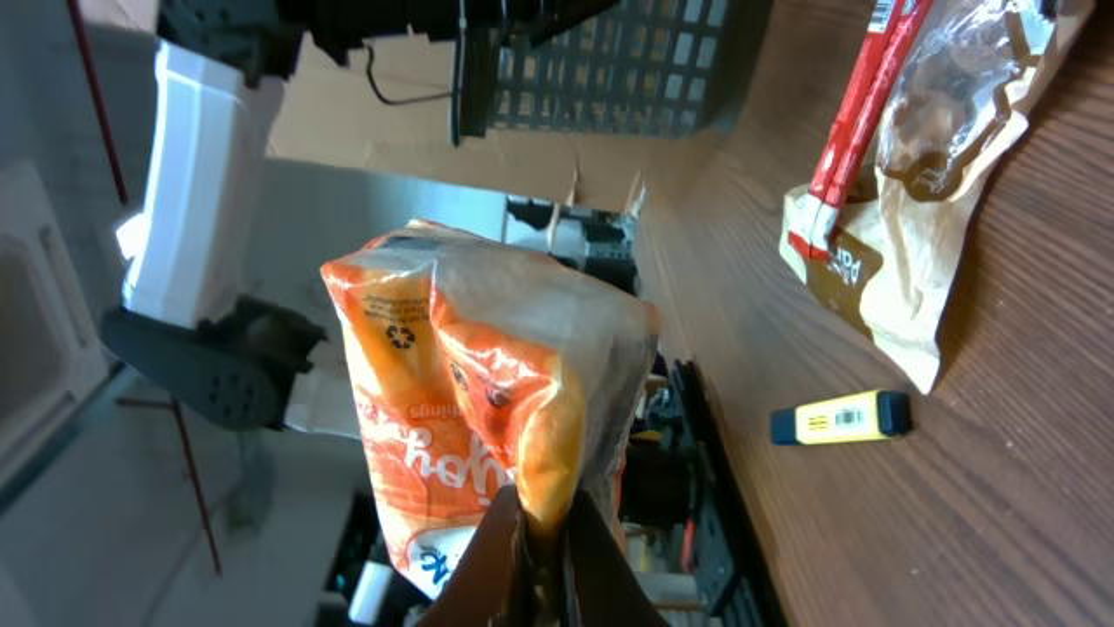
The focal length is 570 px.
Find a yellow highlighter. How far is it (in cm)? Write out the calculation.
Location: (864, 417)
Endpoints: (839, 397), (842, 442)
Size in the image = √((842 - 839)² + (442 - 397)²) = 45 px
True size ≈ 2.6 cm
Depth = focal length × true size / size in the image = 570 × 2.6 / 45 = 32.9 cm
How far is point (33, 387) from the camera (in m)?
2.988
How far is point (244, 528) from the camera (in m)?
4.694
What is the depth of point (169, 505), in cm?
417.1
